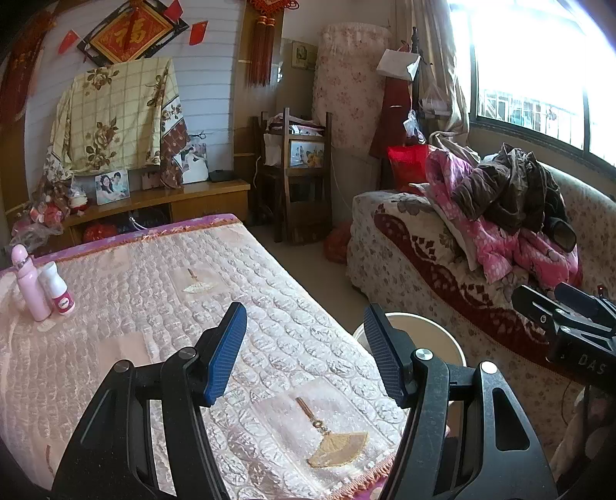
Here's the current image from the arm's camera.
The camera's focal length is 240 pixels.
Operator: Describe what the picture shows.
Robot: A black gripper reaches over a large table with a pale quilted cover in a cluttered living room, with a sofa piled with clothes under a bright window and a cloth-draped object on a wooden cabinet at the back.
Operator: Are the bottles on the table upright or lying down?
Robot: Upright
Operator: How far back from the lens is the quilted table cover located at (154, 307), in mm?
Robot: 372 mm
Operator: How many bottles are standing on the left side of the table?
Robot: Two
